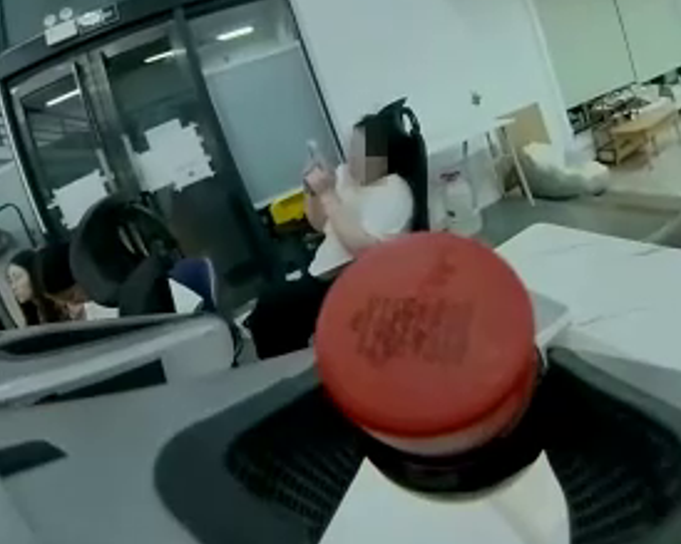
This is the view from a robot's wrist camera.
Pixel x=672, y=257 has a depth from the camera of 0.41 meters.
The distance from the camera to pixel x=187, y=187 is 3.05 meters.
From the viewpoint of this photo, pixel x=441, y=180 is 2.64 meters away.
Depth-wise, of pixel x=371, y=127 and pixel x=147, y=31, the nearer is pixel x=371, y=127.
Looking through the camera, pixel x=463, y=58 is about 2.78 meters away.
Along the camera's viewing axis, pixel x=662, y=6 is 2.91 meters out.
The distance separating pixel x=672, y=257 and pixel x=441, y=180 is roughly 2.35 meters.
